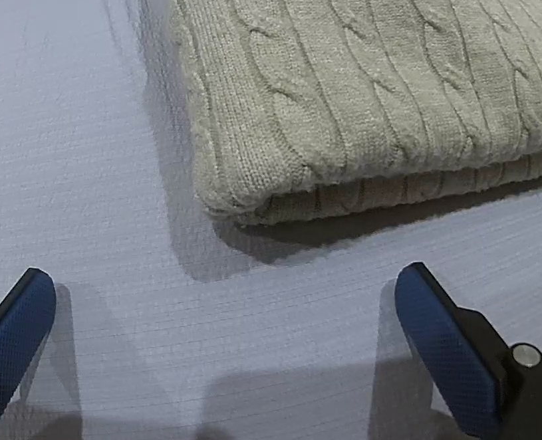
Is the spot at pixel (444, 413) or is the spot at pixel (111, 189) the farther one from the camera? -> the spot at pixel (111, 189)
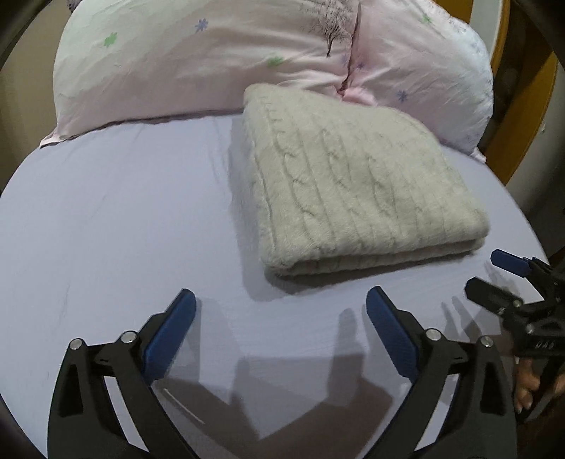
Is the spot at pixel (440, 141) or is the spot at pixel (320, 409) the farther one from the camera? -> the spot at pixel (440, 141)
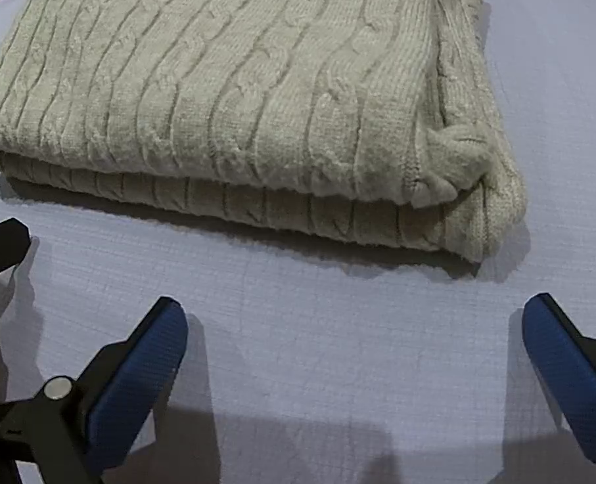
Is the spot at pixel (62, 115) or is the spot at pixel (585, 314) the farther one from the camera? -> the spot at pixel (62, 115)
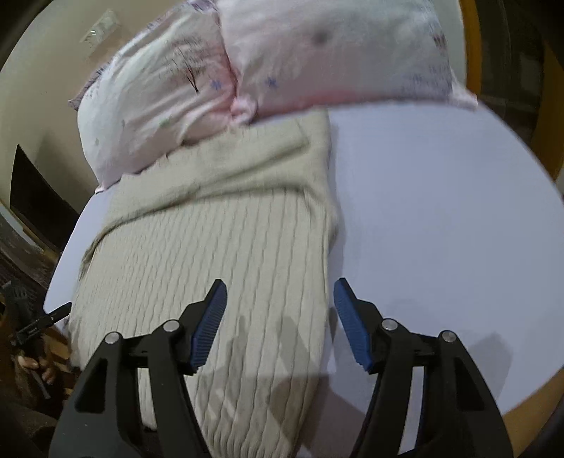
Is the spot at pixel (334, 95) or is the spot at pixel (271, 155) the farther one from the camera? -> the spot at pixel (334, 95)
